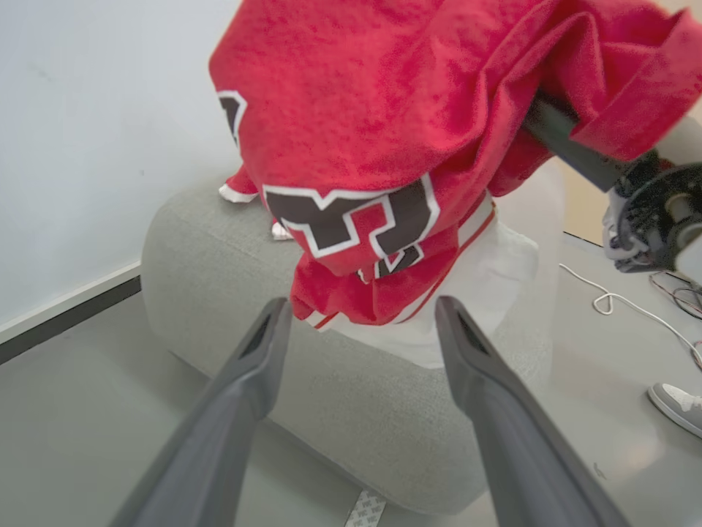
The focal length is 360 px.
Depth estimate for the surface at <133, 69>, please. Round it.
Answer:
Roughly 58 cm from the viewpoint.
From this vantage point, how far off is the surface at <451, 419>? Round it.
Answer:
Roughly 35 cm.
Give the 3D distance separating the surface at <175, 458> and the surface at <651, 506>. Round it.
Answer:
About 88 cm, straight-line.
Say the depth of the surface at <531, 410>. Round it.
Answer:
It's 7 cm away.
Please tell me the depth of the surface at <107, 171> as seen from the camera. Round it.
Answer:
I'd say 61 cm.
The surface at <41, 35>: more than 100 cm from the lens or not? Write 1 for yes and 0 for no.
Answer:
0
